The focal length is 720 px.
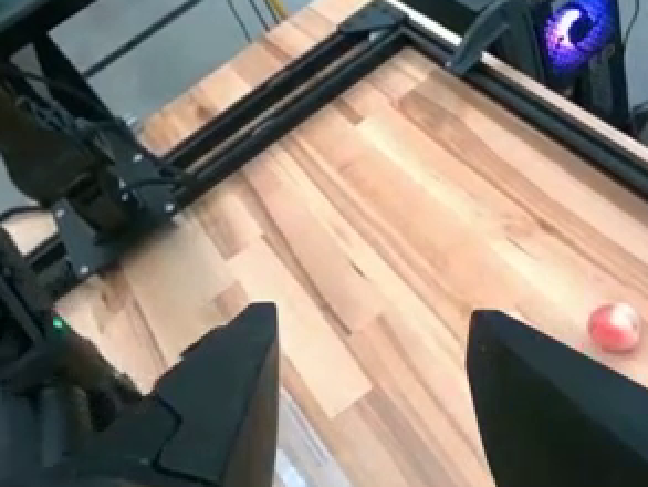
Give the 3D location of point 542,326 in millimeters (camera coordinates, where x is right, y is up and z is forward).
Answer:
(160, -60, 535)

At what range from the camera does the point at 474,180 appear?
2.101ft

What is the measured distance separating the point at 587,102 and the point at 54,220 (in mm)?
953

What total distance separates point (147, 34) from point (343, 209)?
2.379 metres

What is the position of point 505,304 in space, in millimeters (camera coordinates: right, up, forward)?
(138, -46, 557)

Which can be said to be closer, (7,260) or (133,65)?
(7,260)

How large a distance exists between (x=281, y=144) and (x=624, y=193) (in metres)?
0.347

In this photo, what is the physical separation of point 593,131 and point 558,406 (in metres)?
0.577

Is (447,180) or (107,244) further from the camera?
(107,244)

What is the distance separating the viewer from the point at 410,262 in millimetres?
612

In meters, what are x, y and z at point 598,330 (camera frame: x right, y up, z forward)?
(0.187, -0.059, 0.500)

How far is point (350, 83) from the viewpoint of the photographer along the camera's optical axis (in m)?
0.779

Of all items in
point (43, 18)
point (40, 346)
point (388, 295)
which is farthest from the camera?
point (43, 18)

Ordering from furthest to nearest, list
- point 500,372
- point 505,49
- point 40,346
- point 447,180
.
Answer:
point 505,49 → point 447,180 → point 40,346 → point 500,372

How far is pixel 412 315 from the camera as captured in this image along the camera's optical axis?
580 mm

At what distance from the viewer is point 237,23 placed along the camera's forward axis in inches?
104.17

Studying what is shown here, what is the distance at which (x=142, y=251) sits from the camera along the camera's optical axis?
2.438 feet

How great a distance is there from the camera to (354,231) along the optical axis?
25.79 inches

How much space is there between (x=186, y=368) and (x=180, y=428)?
16 mm

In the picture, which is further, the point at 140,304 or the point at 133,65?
the point at 133,65

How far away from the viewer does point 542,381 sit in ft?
0.274

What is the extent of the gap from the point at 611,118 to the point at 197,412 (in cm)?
141.5

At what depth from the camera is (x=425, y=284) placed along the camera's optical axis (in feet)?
1.946
